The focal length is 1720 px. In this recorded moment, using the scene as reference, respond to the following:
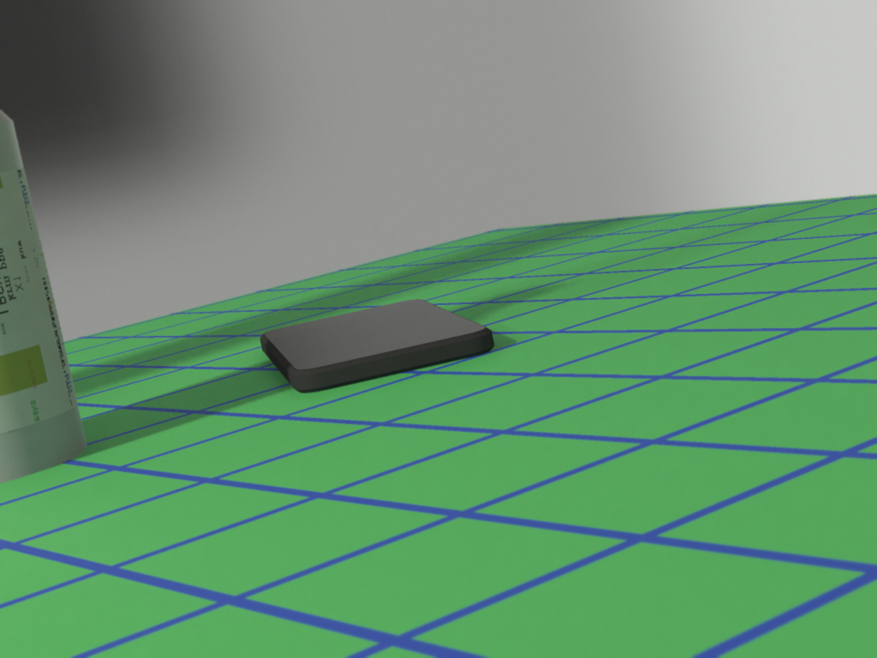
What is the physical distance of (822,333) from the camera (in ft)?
1.66

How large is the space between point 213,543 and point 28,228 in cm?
19.1

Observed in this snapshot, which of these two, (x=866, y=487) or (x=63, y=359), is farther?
(x=63, y=359)

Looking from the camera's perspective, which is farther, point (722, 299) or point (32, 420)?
point (722, 299)

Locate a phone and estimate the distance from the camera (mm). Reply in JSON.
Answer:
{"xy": [372, 344], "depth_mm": 618}

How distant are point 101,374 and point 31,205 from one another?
21.4 cm

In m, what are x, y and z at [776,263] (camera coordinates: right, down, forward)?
(0.134, -0.026, 0.683)

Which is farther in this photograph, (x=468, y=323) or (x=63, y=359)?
(x=468, y=323)

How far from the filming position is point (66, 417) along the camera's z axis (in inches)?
21.77

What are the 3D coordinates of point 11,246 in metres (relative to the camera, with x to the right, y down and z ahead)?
(-0.133, -0.026, 0.538)

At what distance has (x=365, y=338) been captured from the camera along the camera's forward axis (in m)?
0.64

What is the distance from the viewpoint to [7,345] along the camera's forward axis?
1.753 feet

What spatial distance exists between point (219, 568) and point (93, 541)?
6.5 centimetres

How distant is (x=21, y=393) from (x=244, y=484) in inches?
4.54

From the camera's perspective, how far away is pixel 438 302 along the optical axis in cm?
78.3

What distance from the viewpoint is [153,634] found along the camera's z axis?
32.9cm

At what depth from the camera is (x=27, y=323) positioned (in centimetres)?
54.1

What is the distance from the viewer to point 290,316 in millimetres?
846
